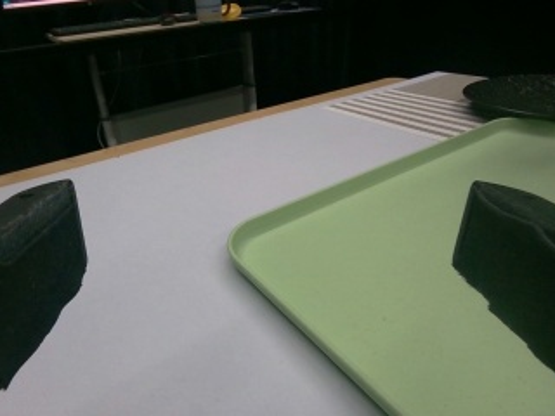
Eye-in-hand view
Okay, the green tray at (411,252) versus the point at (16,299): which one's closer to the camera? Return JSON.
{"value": "point at (16,299)"}
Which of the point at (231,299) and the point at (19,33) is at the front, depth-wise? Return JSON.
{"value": "point at (231,299)"}
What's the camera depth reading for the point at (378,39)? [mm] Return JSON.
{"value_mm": 1600}
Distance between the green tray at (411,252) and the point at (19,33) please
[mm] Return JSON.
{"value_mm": 1730}
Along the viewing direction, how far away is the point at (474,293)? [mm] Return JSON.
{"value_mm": 220}
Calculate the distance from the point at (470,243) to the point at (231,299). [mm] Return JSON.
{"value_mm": 160}
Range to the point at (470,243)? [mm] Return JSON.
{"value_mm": 91}
